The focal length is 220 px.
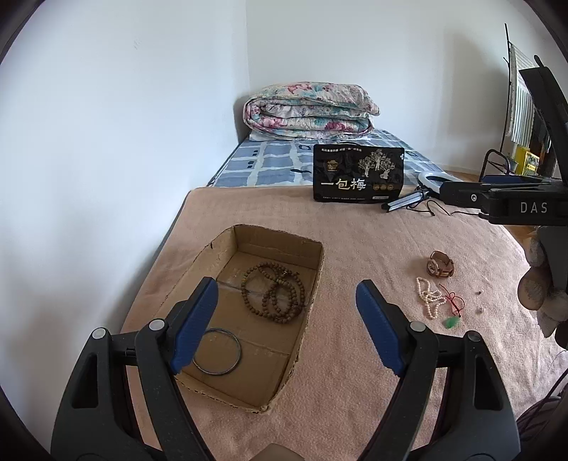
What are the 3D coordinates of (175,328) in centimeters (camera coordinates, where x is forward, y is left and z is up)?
(6.8, 4.1, -4.0)

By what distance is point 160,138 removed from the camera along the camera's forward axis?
424 mm

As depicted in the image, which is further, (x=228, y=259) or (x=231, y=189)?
(x=231, y=189)

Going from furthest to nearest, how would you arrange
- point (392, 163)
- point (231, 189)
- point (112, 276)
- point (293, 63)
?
point (293, 63), point (231, 189), point (392, 163), point (112, 276)

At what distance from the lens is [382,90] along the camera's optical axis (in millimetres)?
1339

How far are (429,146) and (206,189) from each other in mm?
1898

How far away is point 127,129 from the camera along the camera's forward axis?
0.304m

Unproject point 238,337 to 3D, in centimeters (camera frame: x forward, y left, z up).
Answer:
(26.3, 6.3, -15.5)

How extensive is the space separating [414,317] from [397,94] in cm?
172.5

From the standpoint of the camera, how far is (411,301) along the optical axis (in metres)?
0.297

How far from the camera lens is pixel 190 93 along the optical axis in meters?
0.542

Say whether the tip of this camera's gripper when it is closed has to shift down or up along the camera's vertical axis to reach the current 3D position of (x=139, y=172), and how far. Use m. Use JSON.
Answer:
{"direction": "up", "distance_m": 0.135}

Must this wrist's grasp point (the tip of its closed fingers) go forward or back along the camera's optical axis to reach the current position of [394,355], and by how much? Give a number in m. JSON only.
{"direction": "back", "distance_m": 0.069}

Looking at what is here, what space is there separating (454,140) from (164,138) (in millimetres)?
2232

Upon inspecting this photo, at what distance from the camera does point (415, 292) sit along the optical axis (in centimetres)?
31.1

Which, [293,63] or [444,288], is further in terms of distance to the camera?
[293,63]

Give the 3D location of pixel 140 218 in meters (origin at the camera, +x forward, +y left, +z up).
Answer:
(0.372, 0.289, 0.009)

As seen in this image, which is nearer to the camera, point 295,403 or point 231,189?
point 295,403

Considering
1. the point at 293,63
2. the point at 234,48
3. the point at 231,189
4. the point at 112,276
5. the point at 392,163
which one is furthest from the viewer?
the point at 293,63

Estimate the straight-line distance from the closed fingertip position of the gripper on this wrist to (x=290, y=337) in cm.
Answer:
17.8

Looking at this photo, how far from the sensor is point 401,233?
0.441 meters

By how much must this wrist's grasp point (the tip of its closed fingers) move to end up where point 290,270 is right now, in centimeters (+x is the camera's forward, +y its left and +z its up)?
(21.6, -1.0, -4.2)

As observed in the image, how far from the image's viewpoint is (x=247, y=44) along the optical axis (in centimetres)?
117.2

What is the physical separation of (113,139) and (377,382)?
545 mm

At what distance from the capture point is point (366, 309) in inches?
3.63

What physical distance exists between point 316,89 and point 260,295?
1056 millimetres

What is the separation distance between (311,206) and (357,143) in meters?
0.747
